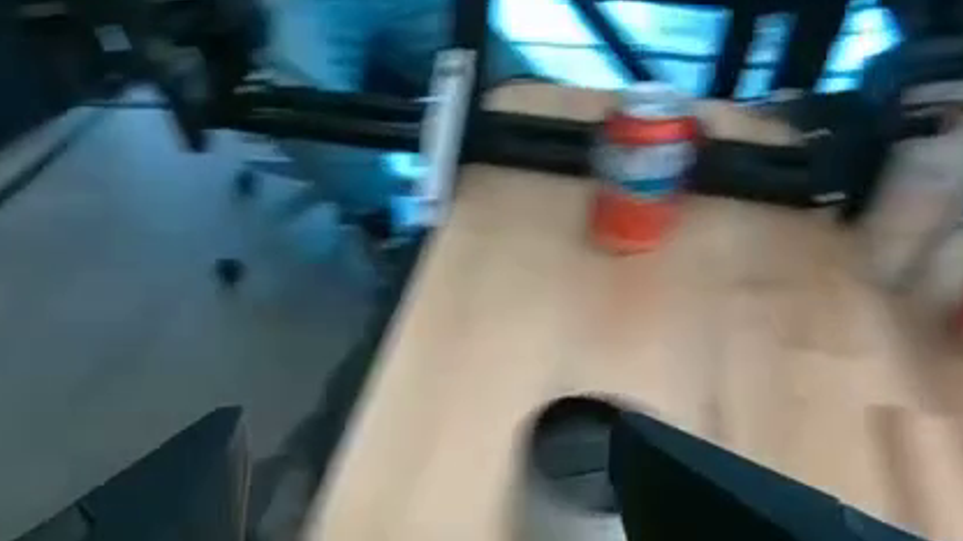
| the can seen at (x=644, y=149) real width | 0.07 metres |
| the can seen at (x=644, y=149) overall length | 0.13 metres |
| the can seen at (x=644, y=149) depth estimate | 0.54 metres |
